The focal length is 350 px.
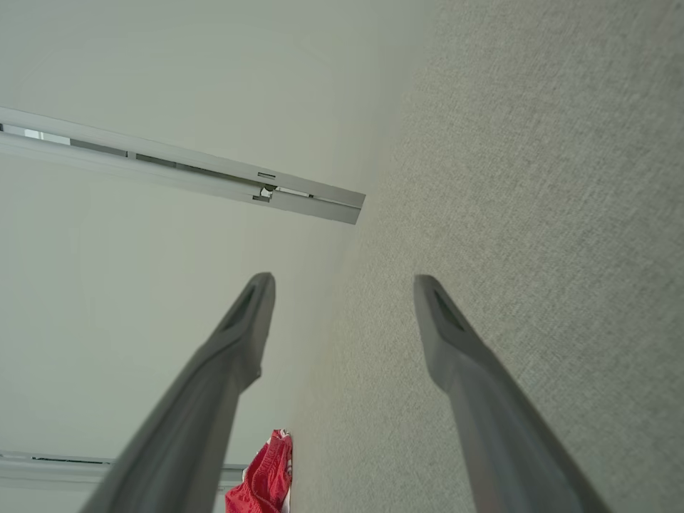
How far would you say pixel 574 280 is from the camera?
0.482ft

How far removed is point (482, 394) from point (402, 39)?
2.291ft

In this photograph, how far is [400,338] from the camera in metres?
0.268

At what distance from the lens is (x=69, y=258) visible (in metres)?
0.731

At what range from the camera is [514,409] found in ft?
0.219

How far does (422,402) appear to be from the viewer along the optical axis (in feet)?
0.758

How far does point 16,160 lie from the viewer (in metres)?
0.622

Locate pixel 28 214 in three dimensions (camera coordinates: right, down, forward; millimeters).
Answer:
(-624, -83, 670)

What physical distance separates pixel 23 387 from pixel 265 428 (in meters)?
0.684

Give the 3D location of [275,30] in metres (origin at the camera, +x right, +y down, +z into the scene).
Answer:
(-0.114, -0.387, 0.595)

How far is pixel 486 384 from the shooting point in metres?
0.073

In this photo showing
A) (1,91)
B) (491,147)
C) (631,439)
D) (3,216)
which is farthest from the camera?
(3,216)

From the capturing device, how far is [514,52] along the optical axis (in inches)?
8.08

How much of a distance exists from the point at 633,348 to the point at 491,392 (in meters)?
0.089

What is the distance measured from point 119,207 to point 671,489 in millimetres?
829

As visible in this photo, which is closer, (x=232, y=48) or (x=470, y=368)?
(x=470, y=368)

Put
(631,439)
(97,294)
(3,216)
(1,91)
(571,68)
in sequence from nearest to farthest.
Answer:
(631,439) < (571,68) < (1,91) < (3,216) < (97,294)

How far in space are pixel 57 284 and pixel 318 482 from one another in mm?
733

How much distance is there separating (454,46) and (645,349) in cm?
25.5

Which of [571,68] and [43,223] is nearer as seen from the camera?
[571,68]

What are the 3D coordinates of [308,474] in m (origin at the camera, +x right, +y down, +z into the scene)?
(-0.042, 0.274, 0.442)

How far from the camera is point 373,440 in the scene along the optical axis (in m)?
0.284
